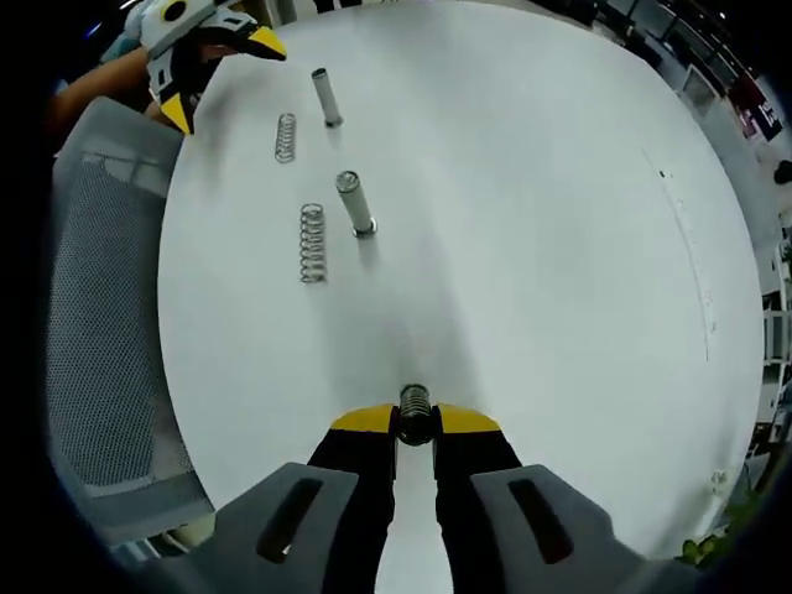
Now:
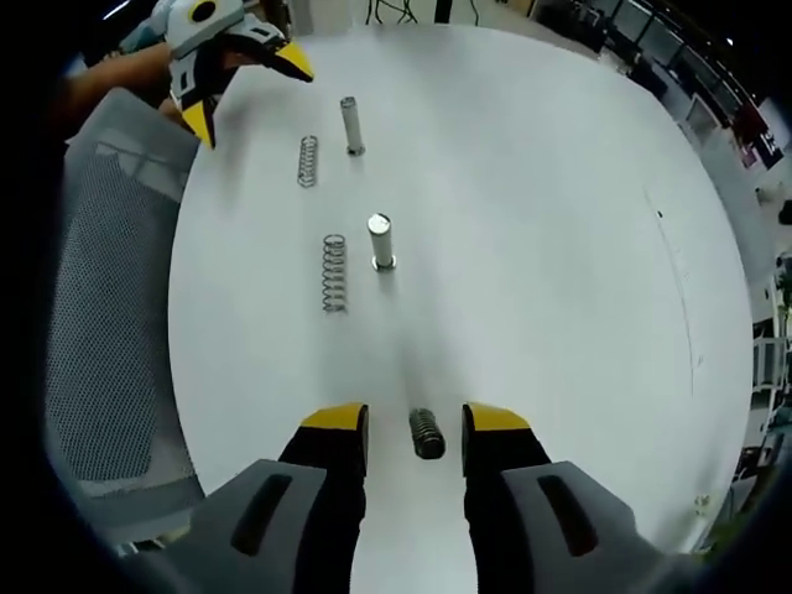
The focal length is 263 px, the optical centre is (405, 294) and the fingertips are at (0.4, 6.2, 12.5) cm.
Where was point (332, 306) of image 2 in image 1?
[310, 277]
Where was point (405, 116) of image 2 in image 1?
[384, 87]
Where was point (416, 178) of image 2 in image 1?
[396, 143]
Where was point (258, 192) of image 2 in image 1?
[238, 174]
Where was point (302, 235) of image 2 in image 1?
[280, 209]
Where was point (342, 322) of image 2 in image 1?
[322, 292]
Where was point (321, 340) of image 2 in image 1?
[301, 312]
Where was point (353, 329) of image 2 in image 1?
[333, 299]
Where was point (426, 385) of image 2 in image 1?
[415, 357]
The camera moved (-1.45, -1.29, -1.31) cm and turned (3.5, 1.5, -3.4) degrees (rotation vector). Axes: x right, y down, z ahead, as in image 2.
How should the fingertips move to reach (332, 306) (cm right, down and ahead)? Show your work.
In image 1: (310, 277)
Lens distortion: too large to triangulate
Depth by eye ≈ 17.5 cm
Right of the camera ≈ -5.0 cm
Down from the camera ≈ 0.9 cm
Offset = (right, down, depth) - fingertips = (-5.0, 0.9, 17.5) - (0.4, 6.2, 12.5) = (-5.4, -5.3, 5.0) cm
Between the fingers? no
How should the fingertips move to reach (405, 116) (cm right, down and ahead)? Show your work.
In image 1: (384, 87)
Lens distortion: too large to triangulate
Depth by eye ≈ 22.4 cm
Right of the camera ≈ 0.0 cm
Down from the camera ≈ -18.1 cm
Offset = (right, down, depth) - fingertips = (0.0, -18.1, 22.4) - (0.4, 6.2, 12.5) = (-0.4, -24.3, 9.9) cm
Between the fingers? no
